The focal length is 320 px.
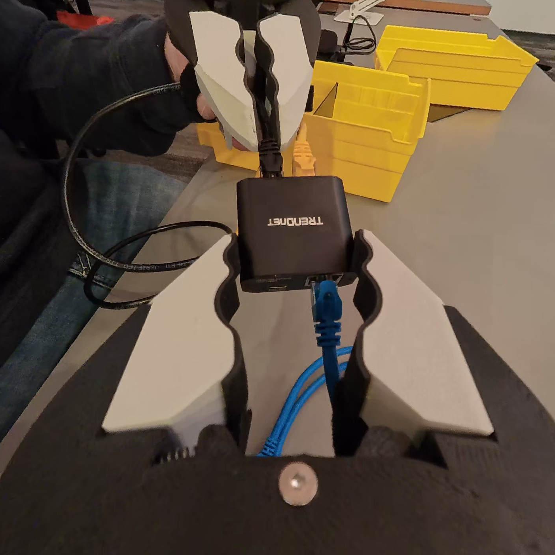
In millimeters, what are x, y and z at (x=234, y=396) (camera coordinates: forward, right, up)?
(75, -9, -27)

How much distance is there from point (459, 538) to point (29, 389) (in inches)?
13.42

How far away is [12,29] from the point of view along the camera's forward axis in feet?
0.982

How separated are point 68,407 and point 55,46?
0.379 m

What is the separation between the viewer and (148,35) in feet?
0.889

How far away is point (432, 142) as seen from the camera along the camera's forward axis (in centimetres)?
55.3

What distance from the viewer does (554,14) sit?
352.2 cm

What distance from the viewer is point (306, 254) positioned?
136 millimetres

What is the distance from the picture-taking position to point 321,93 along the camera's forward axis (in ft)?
1.729

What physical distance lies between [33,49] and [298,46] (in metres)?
0.287

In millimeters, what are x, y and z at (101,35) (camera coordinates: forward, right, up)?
(293, -159, 222)

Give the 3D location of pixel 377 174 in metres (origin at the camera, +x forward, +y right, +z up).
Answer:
(0.395, 0.131, 0.133)

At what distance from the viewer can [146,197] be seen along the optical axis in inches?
17.50

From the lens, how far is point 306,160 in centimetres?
16.4

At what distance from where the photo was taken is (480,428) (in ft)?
0.198

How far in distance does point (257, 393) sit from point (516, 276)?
313 millimetres

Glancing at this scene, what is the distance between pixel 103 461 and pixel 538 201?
57.9 cm
